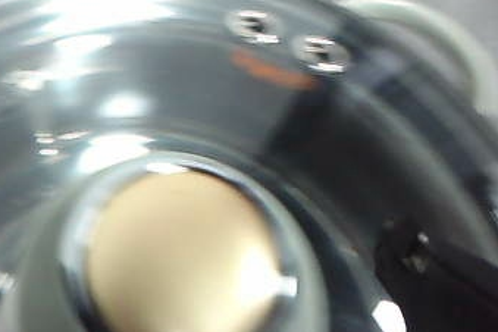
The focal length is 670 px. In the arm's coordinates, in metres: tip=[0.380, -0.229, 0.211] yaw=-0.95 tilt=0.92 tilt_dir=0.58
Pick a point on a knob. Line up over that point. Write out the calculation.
Knob: pixel (185, 268)
Spot straight below the gripper: (156, 246)
Gap right in the image ~ 0.006 m
Gap up in the image ~ -0.004 m
Image right, in the arm's axes = (cos(yaw), sin(yaw)) = (cos(-0.95), sin(-0.95)) = (0.582, -0.813)
Image up, in the arm's axes = (-sin(yaw), cos(yaw)) = (0.813, 0.582)
Move = gap right * image right + gap up * image up = 0.006 * (0.582, -0.813) + (-0.004) * (0.813, 0.582) = (0.000, -0.007) m
New position = tip + move = (0.380, -0.229) + (0.000, -0.007) = (0.380, -0.236) m
Length of the move = sqrt(0.000**2 + (-0.007)**2) = 0.007 m
Lined up before the move (within 0.02 m)? 0.007 < 0.02, so yes
